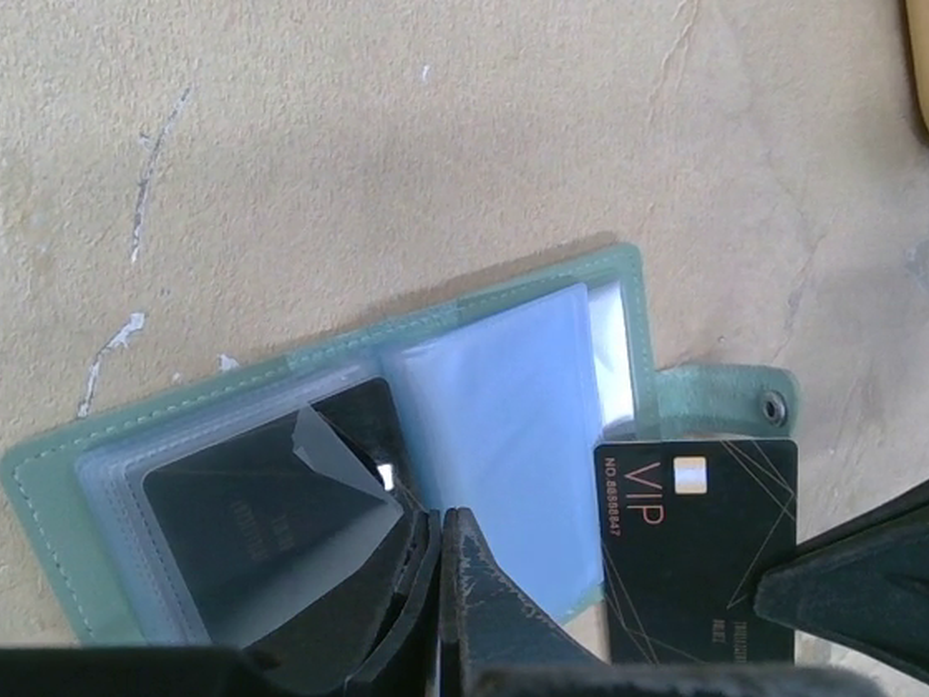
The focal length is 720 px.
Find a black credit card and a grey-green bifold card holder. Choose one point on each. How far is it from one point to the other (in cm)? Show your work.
Black credit card: at (694, 493), depth: about 19.9 cm
Grey-green bifold card holder: at (435, 410), depth: about 16.9 cm
Gap in the image plane: about 7.4 cm
Depth gap = 19.9 - 16.9 = 3.0 cm
Total distance = sqrt(gap in the image plane^2 + depth gap^2) = sqrt(7.4^2 + 3.0^2) = 8.0 cm
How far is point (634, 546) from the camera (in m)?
0.209
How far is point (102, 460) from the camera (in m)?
0.135
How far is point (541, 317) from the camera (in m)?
0.183
